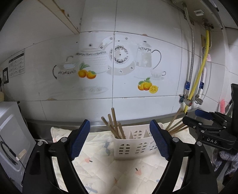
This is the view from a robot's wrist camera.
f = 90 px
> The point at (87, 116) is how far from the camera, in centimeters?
36.6 cm
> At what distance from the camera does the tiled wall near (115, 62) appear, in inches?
12.2 in
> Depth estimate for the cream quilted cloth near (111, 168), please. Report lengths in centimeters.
27.3 cm
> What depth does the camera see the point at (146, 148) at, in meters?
0.299 m
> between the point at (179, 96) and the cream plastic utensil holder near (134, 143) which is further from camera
the point at (179, 96)
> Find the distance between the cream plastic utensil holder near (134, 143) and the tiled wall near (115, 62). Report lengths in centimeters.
28.3 cm
